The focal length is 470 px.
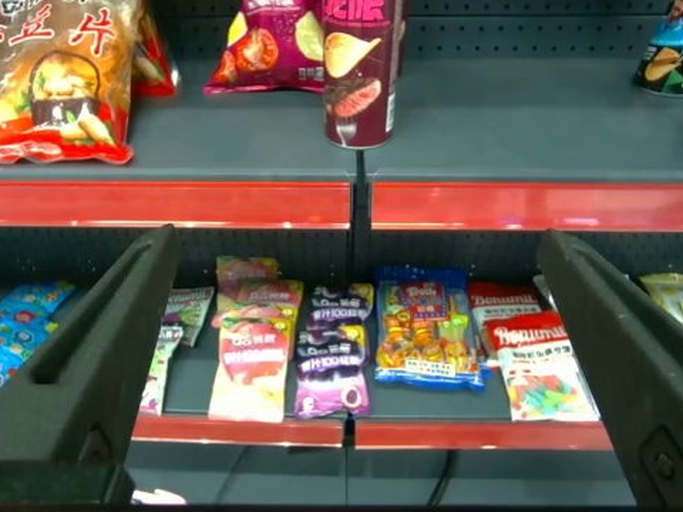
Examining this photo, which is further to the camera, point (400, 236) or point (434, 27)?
point (400, 236)

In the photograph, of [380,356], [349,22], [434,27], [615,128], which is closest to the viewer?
[349,22]

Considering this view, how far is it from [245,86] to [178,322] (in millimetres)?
428

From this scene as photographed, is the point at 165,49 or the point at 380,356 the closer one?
the point at 165,49

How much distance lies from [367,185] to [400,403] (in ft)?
1.33

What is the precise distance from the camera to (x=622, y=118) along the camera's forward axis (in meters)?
0.49

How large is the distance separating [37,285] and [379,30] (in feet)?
2.70

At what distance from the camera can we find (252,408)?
26.69 inches

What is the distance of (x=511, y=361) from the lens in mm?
725

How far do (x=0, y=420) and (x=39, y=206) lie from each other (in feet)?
1.34

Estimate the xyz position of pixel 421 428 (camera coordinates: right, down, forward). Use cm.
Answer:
(11.7, 25.2, 67.8)

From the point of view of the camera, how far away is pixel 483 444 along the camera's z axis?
69.4cm

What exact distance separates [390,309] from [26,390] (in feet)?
2.38

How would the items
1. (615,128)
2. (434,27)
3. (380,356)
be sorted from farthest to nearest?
1. (380,356)
2. (434,27)
3. (615,128)

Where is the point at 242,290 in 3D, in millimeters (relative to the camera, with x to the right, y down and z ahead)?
(-178, 63, 835)

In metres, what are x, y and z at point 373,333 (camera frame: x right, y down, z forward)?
(0.054, 0.130, 0.782)

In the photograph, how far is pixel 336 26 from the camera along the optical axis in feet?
1.26

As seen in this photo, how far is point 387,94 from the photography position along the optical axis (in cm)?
42.0

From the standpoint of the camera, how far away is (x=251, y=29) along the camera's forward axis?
501 millimetres

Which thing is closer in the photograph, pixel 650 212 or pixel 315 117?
pixel 650 212

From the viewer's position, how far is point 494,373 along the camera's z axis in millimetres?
735

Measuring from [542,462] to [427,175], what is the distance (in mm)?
878

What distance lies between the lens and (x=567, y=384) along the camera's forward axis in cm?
70.7
